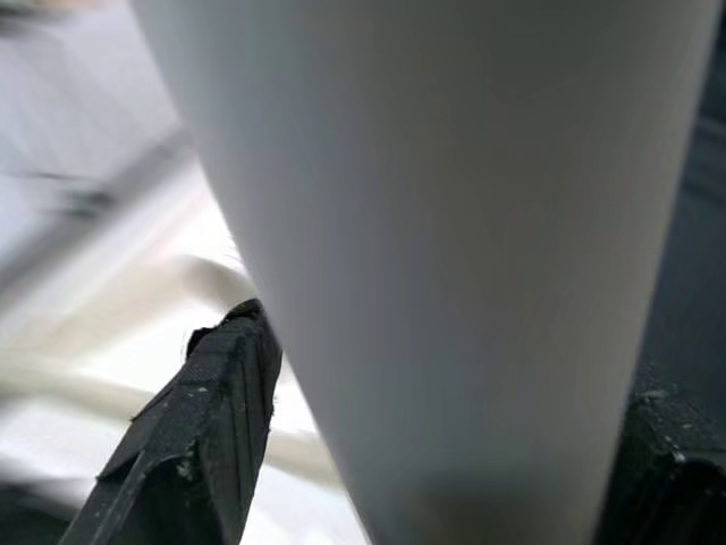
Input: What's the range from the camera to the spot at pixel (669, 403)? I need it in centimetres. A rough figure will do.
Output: It's about 6 cm away.
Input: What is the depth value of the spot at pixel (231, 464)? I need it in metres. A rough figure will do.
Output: Estimated at 0.07 m.
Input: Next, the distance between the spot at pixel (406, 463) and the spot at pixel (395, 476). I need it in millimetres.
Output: approx 3 mm
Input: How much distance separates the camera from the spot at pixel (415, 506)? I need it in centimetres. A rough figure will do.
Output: The depth is 6 cm.
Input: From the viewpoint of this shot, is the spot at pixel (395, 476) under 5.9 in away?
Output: yep
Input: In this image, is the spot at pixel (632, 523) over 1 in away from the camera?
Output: yep
